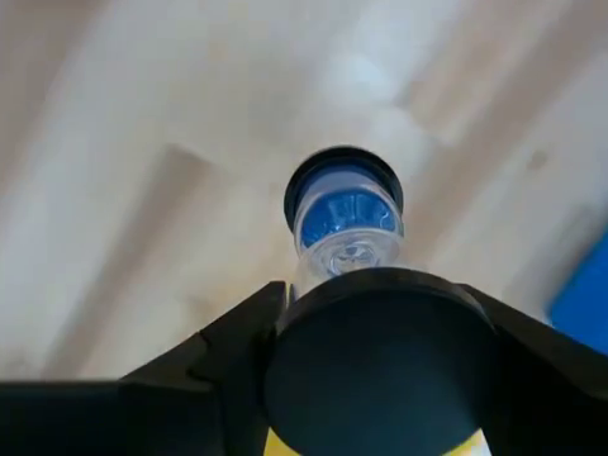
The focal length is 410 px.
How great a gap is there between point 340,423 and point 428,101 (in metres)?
0.193

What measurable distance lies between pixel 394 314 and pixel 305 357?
17 millimetres

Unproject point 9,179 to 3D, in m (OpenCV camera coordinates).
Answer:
(-0.143, -0.024, 0.209)

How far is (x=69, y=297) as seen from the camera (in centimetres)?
23.8

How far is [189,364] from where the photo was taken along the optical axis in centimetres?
6.5

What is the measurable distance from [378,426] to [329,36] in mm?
184

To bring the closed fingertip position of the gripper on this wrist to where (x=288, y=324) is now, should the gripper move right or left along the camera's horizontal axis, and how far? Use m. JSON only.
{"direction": "left", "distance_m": 0.020}

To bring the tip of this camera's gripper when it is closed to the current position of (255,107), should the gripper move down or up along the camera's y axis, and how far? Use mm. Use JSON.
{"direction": "up", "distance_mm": 80}

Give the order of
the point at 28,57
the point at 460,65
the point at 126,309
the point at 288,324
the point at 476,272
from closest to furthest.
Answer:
the point at 288,324
the point at 28,57
the point at 460,65
the point at 126,309
the point at 476,272

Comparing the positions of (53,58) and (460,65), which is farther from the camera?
(460,65)

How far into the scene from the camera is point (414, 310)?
0.069 meters

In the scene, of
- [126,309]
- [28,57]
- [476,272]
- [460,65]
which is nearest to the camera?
[28,57]

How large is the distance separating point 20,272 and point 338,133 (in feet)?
0.609

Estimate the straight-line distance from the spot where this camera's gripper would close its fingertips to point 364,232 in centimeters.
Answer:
1.8

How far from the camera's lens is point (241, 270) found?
249 millimetres

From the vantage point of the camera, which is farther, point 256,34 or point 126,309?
point 126,309

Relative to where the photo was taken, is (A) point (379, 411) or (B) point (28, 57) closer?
(A) point (379, 411)

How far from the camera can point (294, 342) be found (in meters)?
0.071

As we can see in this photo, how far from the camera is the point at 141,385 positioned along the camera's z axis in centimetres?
4.1

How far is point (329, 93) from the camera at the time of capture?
21.5cm

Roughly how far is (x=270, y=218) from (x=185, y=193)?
0.048 m

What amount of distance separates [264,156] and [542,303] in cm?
23.5

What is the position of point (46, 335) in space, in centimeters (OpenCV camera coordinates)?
(-14.8, 6.2, 24.6)

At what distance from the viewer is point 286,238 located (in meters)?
0.246

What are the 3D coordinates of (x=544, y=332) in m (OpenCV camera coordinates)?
(0.045, 0.019, 0.074)

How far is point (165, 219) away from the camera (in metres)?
0.229

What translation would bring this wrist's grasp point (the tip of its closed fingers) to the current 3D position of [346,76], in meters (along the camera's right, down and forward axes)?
(0.005, -0.097, 0.105)
